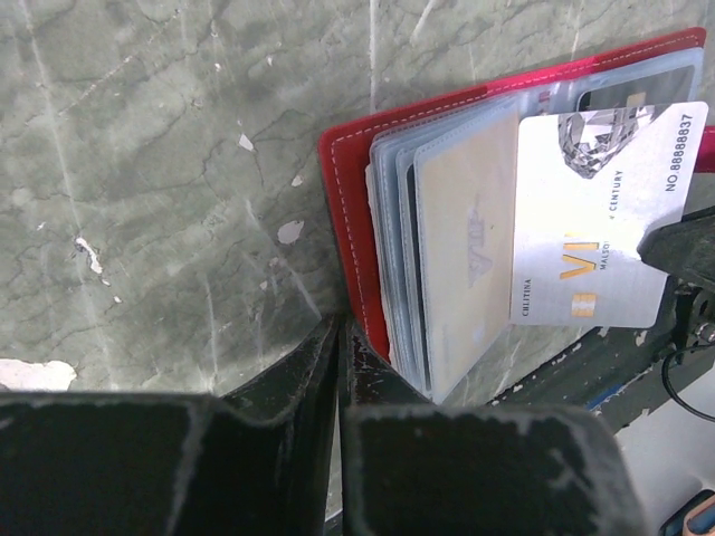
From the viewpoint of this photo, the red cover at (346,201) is 127 millimeters away.
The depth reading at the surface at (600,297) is 166 millimeters.
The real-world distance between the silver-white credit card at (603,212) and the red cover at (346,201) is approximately 91 millimeters.
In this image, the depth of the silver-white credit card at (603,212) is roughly 150 millimeters.
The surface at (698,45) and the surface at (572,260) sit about 98 millimeters from each other.
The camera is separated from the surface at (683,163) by 137 millimeters.
